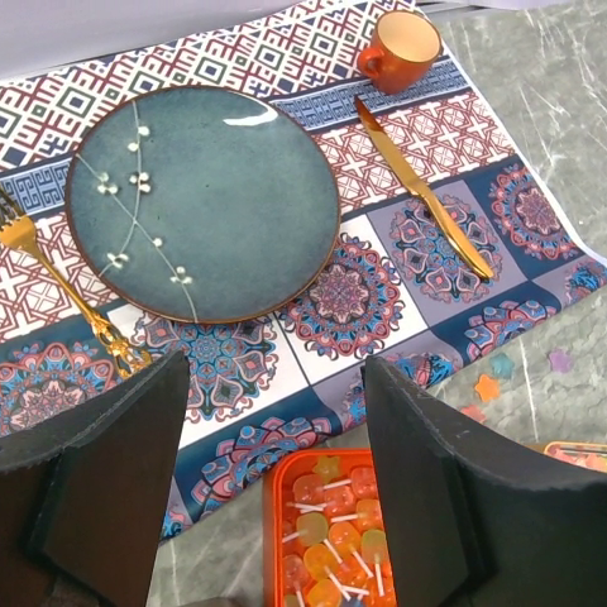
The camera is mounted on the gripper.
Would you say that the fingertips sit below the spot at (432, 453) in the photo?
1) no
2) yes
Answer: 1) no
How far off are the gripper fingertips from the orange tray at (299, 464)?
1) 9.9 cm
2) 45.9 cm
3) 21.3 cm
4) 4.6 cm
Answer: 3) 21.3 cm
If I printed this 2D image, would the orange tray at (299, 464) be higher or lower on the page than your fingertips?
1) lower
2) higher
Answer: 1) lower
